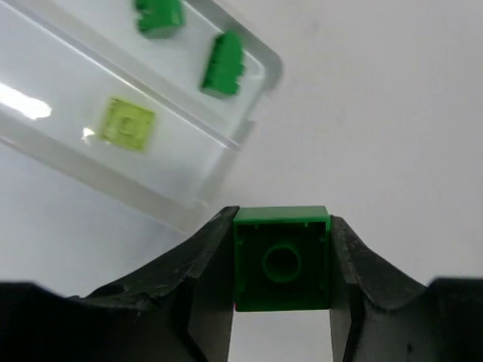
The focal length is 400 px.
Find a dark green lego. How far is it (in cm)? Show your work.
Location: (281, 241)
Endpoints: (281, 206), (284, 309)
Apparent size = √((284 − 281)² + (309 − 206)²) = 103 px
True size ≈ 3.4 cm
Distance from the camera = focal length × true size / apparent size = 400 × 3.4 / 103 = 13.2 cm
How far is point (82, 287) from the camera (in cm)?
29.4
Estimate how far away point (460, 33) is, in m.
0.477
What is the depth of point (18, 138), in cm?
26.3
